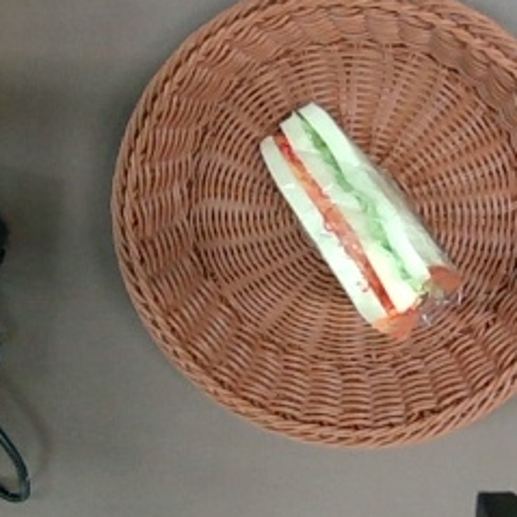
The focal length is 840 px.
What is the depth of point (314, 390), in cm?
56.7
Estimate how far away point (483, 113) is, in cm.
52.0
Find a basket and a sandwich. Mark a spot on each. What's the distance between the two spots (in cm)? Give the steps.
Basket: pixel (451, 104), depth ≈ 51.8 cm
Sandwich: pixel (396, 277), depth ≈ 44.4 cm
Difference across the image ≈ 10.9 cm
Depth difference = 51.8 - 44.4 = 7.4 cm
Distance = sqrt(difference across the image^2 + depth difference^2) = sqrt(10.9^2 + 7.4^2) = 13.2 cm
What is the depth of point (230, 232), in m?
0.56
